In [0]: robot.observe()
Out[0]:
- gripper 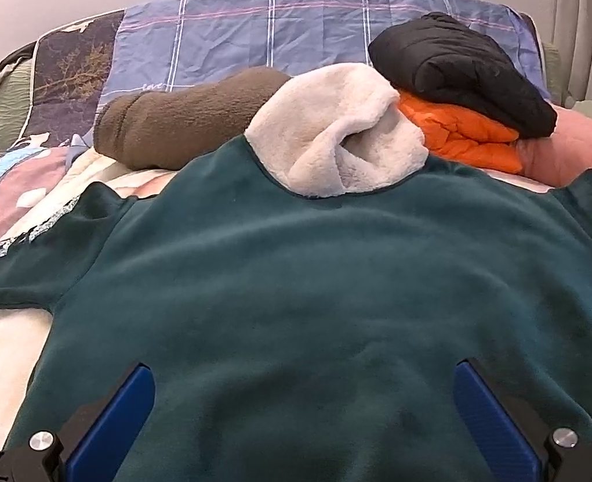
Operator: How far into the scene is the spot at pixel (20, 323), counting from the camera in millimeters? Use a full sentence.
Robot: The spot at pixel (20, 323) has a depth from the camera of 224 millimeters.
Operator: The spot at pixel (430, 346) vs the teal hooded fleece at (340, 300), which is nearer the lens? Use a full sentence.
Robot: Out of the spot at pixel (430, 346) and the teal hooded fleece at (340, 300), closest to the camera is the spot at pixel (430, 346).
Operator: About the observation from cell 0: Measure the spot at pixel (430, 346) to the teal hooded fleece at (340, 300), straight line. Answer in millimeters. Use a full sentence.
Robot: In the real scene, the spot at pixel (430, 346) and the teal hooded fleece at (340, 300) are separated by 67 millimeters, point to point.
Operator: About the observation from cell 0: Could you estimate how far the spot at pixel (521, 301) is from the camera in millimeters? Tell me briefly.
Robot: The depth of the spot at pixel (521, 301) is 214 millimeters.
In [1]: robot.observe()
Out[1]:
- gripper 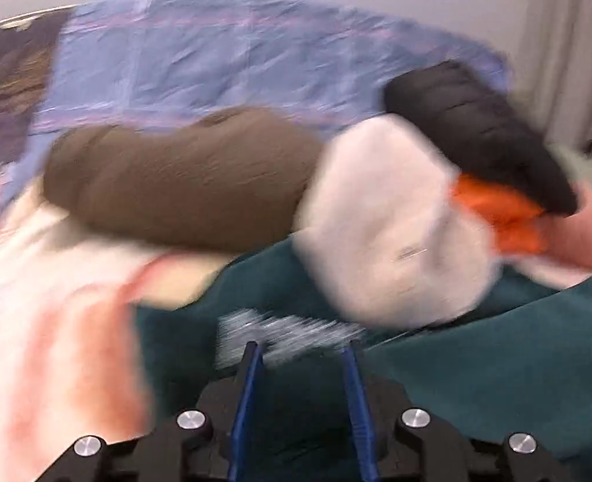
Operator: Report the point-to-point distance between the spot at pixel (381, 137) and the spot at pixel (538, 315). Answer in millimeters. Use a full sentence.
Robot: The distance separating the spot at pixel (381, 137) and the spot at pixel (538, 315) is roughly 264 millimeters.
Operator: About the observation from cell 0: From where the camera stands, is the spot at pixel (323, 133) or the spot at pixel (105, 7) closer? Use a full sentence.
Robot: When the spot at pixel (323, 133) and the spot at pixel (105, 7) are compared by distance to the camera, the closer is the spot at pixel (323, 133).
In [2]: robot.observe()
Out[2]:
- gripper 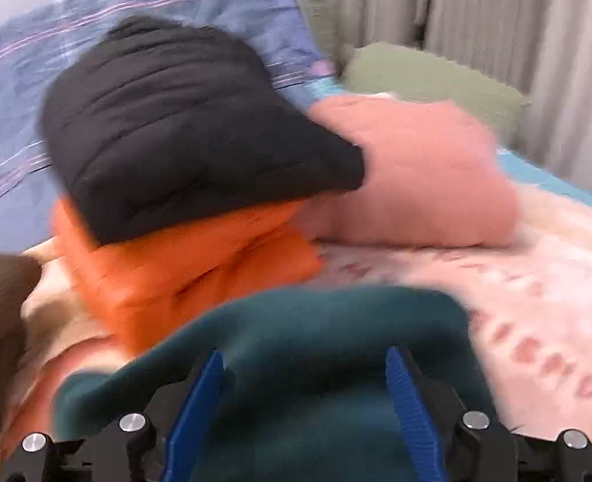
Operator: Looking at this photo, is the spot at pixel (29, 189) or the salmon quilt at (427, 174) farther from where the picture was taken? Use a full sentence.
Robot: Measured from the camera, the farther of the spot at pixel (29, 189) and the salmon quilt at (427, 174) is the spot at pixel (29, 189).
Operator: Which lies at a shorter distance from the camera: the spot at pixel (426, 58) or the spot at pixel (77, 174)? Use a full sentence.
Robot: Looking at the spot at pixel (426, 58) and the spot at pixel (77, 174), what sits nearer the lens is the spot at pixel (77, 174).
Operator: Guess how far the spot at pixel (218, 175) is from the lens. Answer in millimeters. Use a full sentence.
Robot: In this image, the depth of the spot at pixel (218, 175) is roughly 235 millimeters.
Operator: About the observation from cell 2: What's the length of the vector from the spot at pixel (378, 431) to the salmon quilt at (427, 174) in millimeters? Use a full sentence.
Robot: The distance from the spot at pixel (378, 431) to the salmon quilt at (427, 174) is 283 millimeters.
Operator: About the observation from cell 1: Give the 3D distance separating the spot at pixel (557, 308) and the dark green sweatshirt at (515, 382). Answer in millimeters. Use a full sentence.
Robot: The distance of the spot at pixel (557, 308) from the dark green sweatshirt at (515, 382) is about 129 millimeters.
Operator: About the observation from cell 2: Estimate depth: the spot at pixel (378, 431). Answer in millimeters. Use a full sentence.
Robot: The camera depth at the spot at pixel (378, 431) is 112 millimeters.
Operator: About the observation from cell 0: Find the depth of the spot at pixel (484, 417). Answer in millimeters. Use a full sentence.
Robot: From the lens, the spot at pixel (484, 417) is about 81 millimeters away.
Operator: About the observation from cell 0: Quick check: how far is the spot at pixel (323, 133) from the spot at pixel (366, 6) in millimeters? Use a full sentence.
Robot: The spot at pixel (323, 133) and the spot at pixel (366, 6) sit about 908 millimeters from each other.
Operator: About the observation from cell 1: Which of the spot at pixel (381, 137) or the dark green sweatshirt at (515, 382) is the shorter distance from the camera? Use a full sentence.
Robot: Of the spot at pixel (381, 137) and the dark green sweatshirt at (515, 382), the one in front from the camera's view is the dark green sweatshirt at (515, 382).
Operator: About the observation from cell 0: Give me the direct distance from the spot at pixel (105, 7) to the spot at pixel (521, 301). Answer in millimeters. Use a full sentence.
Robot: The distance from the spot at pixel (105, 7) to the spot at pixel (521, 301) is 1517 millimeters.
